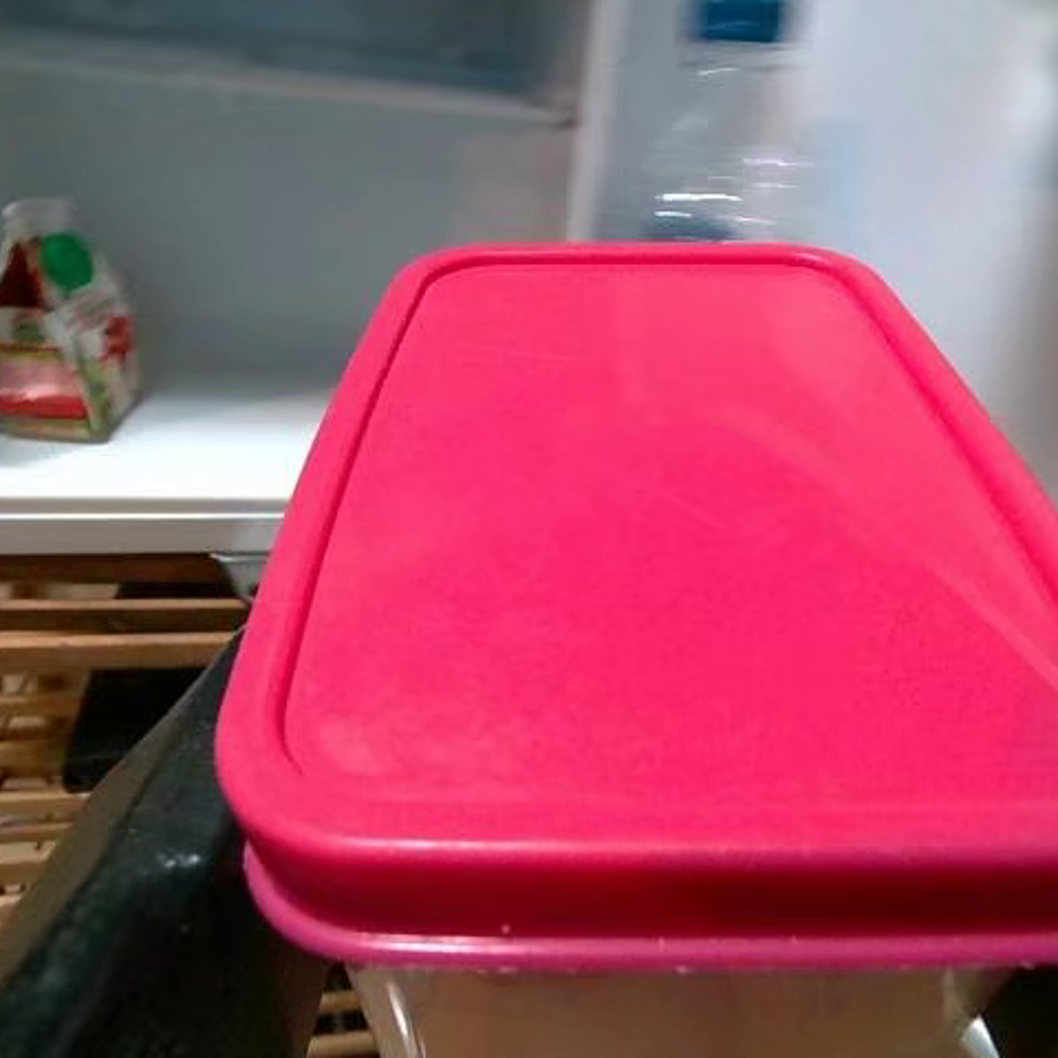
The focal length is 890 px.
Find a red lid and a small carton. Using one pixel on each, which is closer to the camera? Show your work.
Red lid: pixel (713, 585), depth: about 6.3 cm
Small carton: pixel (49, 344), depth: about 46.0 cm
Comparison: 6.3 < 46.0
Closer: red lid
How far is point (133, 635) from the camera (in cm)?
41.3
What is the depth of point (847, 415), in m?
0.07
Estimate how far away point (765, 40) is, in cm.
25.9
